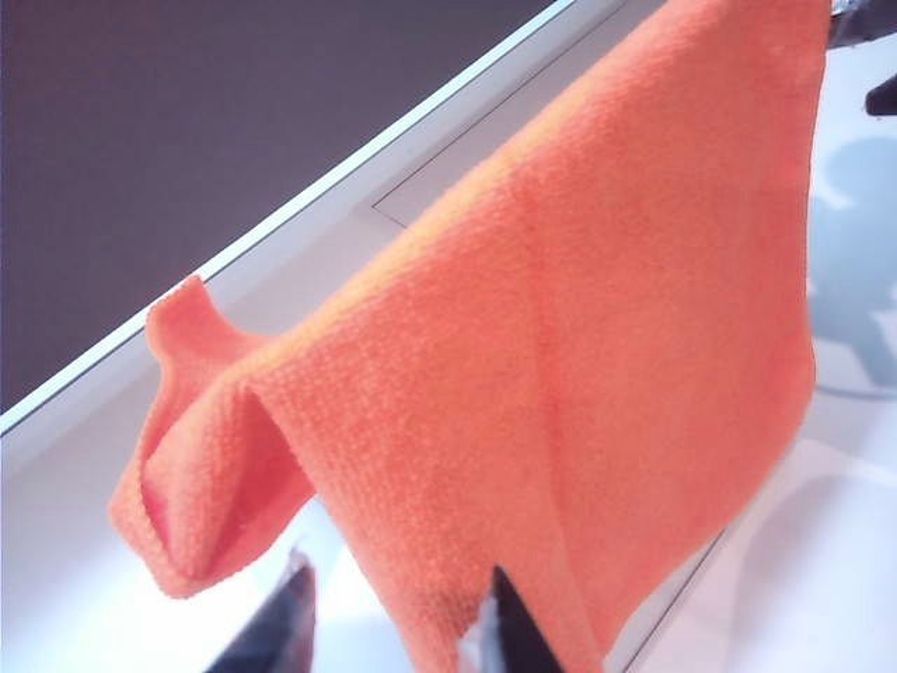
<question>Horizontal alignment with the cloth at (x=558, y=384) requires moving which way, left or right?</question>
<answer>Right.</answer>
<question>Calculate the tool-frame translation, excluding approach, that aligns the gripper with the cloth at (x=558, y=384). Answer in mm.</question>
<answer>37 millimeters to the right, 22 millimeters down.</answer>
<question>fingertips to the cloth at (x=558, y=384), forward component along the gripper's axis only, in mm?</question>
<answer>91 millimeters.</answer>
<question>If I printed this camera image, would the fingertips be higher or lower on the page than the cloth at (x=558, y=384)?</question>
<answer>Lower.</answer>
